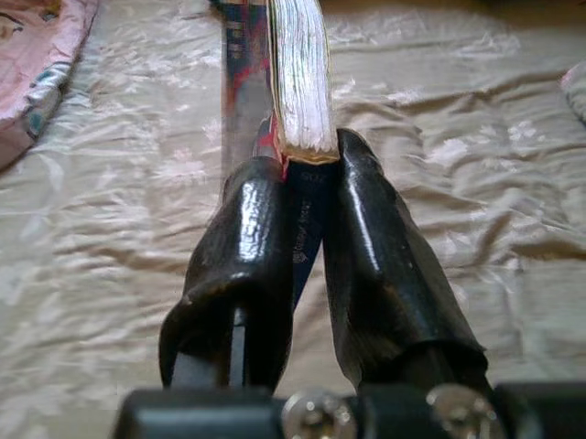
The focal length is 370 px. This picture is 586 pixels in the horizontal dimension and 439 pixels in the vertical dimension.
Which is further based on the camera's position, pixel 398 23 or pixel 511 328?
pixel 398 23

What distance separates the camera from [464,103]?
0.631 m

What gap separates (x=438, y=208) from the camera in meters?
0.492

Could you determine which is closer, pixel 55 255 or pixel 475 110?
pixel 55 255

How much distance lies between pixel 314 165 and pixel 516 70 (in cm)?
77.6

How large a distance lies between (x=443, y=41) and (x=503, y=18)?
0.174 metres

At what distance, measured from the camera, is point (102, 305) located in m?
0.432

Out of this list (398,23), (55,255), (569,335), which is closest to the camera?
(569,335)

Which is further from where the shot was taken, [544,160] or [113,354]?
[544,160]

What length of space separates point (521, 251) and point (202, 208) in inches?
16.27

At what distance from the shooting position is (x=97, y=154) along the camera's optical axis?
0.603 metres

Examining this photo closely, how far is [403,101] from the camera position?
645 millimetres

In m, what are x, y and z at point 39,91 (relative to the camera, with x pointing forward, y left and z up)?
(0.649, 0.445, 0.221)

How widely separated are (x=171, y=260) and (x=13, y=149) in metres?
0.360

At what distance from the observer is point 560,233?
445 mm

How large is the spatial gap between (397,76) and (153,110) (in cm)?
46.2

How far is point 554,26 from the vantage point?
0.770 metres

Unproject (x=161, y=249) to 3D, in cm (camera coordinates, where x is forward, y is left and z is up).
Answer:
(47.8, 16.8, -4.4)

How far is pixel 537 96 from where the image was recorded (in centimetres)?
62.6

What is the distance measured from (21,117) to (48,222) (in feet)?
0.708

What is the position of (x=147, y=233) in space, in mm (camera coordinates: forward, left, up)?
(496, 193, -24)

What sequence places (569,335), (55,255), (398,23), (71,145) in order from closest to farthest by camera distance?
(569,335)
(55,255)
(71,145)
(398,23)

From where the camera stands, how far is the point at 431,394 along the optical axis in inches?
2.31
